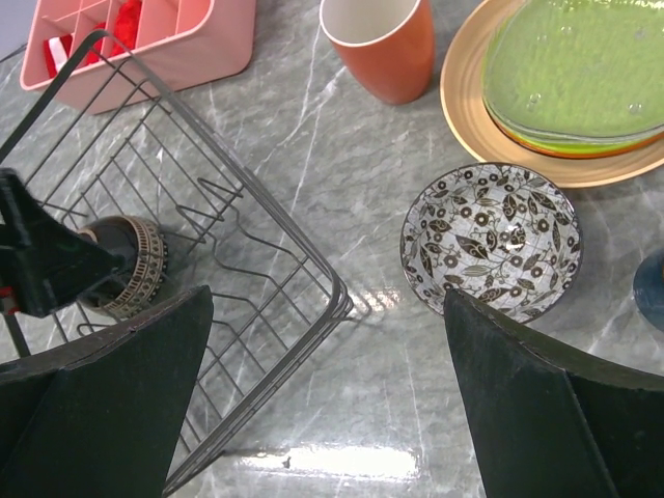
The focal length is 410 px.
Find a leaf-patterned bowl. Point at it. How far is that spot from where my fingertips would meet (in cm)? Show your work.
Where the fingertips would meet: pixel (325, 297), depth ≈ 14.9 cm
Leaf-patterned bowl: pixel (492, 230), depth ≈ 32.1 cm
Ahead = object depth − fingertip depth = 32.1 − 14.9 = 17.2 cm
Right of the fingertips ≈ 12.5 cm
Down from the fingertips ≈ -3.1 cm
Straight-line distance = √(ahead² + right² + down²) = √(17.2² + 12.5² + (-3.1)²) = 21.5 cm
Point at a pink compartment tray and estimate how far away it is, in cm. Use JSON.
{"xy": [194, 42], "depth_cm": 42.0}
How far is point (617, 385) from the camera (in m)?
0.062
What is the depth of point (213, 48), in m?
0.433
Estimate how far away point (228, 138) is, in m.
0.467
